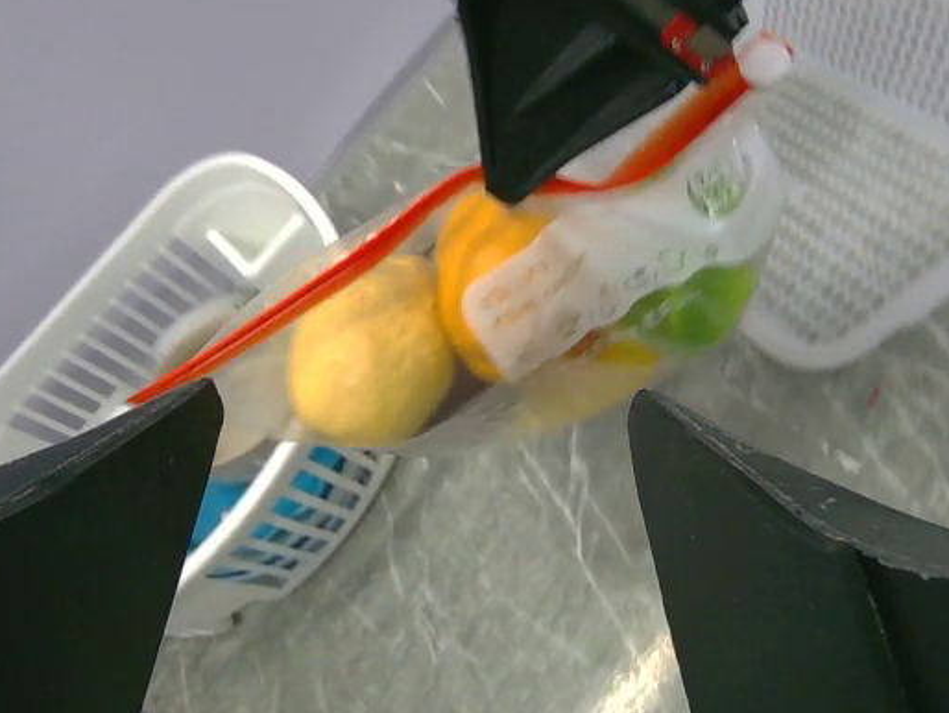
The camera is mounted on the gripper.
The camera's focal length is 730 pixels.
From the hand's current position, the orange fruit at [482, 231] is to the right.
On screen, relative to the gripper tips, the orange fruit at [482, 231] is higher.
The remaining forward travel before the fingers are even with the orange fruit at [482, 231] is 4.5 inches.
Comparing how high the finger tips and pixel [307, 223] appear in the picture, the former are lower.
